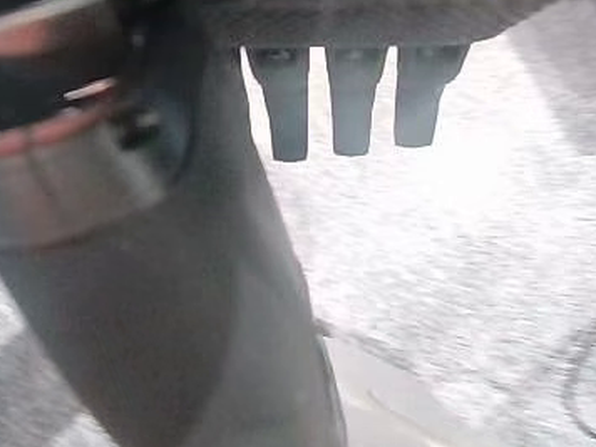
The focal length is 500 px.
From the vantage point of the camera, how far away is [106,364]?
2.61 inches

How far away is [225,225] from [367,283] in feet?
1.531

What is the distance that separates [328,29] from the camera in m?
0.066

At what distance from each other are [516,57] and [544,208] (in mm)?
174

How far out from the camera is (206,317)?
65mm

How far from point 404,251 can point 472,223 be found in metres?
0.083

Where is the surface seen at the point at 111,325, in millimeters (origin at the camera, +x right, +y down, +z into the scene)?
(-23, 12, 63)

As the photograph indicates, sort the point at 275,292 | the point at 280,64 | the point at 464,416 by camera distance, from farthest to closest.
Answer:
the point at 464,416 > the point at 280,64 > the point at 275,292

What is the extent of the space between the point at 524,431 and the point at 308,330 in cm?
53.4

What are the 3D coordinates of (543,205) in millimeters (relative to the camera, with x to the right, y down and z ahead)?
(270, -21, 548)

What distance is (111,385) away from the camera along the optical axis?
0.224 feet

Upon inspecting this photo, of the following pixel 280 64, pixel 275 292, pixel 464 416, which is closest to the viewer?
pixel 275 292

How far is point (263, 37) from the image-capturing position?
67 mm

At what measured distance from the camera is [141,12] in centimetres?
5.3

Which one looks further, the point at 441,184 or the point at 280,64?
the point at 441,184

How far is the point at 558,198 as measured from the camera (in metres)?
0.551

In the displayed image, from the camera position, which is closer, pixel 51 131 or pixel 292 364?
pixel 51 131

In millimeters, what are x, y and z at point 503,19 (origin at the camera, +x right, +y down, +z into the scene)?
(27, -27, 64)

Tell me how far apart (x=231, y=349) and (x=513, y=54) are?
59.0cm

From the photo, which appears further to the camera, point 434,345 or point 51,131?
point 434,345

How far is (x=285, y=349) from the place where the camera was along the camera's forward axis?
73 millimetres

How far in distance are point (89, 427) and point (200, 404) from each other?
1.518ft

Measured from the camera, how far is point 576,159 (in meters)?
0.557
